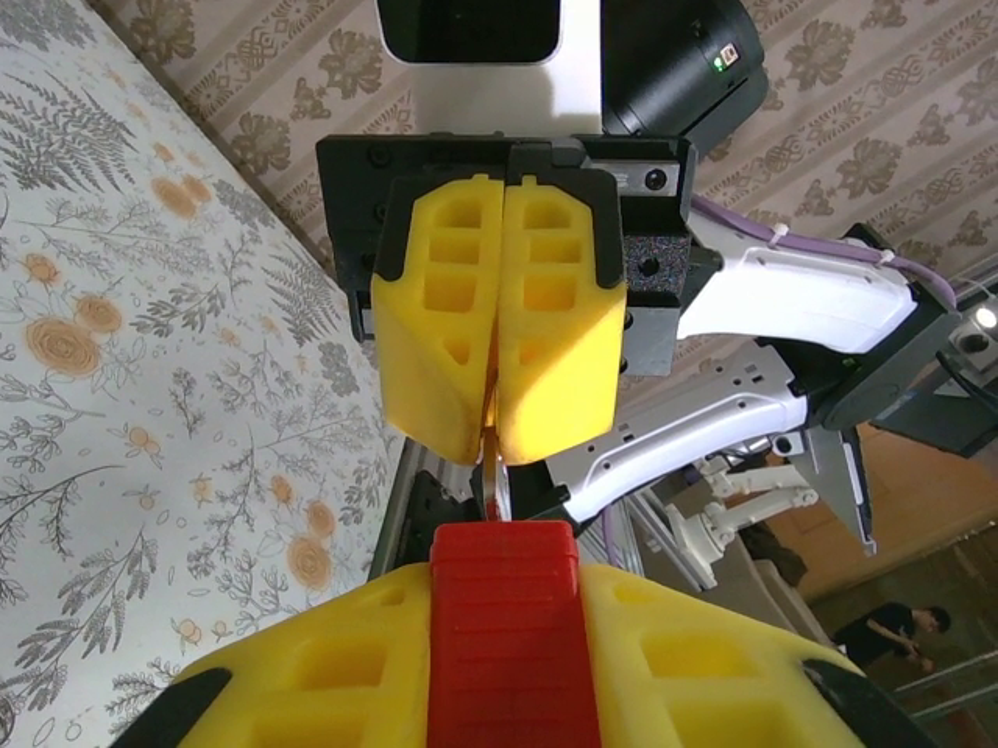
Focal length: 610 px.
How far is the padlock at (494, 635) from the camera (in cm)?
7.5
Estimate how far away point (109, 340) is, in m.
0.378
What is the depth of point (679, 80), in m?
0.210
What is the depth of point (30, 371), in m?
0.321
